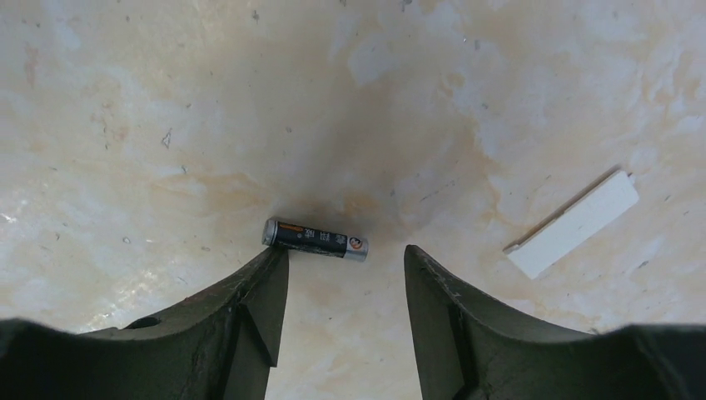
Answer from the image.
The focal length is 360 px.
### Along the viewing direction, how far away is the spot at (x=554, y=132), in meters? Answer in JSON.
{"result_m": 0.143}

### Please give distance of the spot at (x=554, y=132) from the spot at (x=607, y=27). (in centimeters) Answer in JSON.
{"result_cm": 3.9}

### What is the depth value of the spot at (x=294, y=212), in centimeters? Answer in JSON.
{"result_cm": 14.2}

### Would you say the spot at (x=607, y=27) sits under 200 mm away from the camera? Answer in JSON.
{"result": true}

